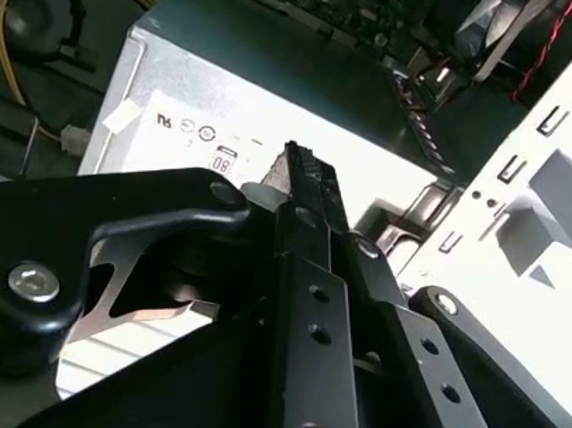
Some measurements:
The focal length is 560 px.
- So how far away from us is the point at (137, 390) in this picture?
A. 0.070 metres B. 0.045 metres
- A. 0.070 metres
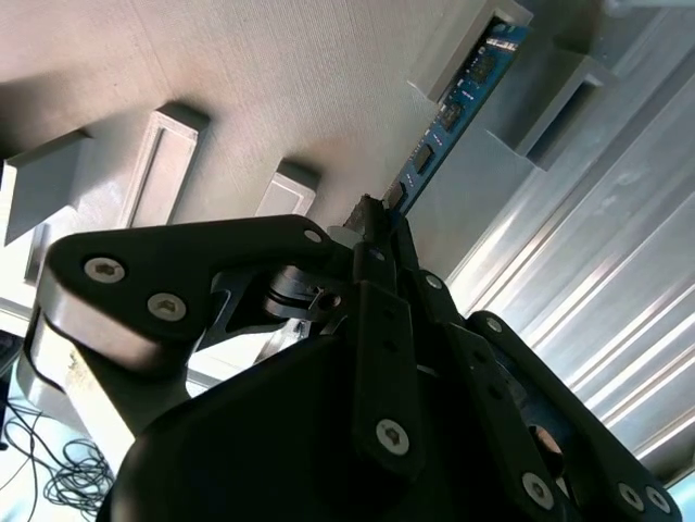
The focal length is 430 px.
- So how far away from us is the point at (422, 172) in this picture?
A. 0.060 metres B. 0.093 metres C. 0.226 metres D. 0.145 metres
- D. 0.145 metres
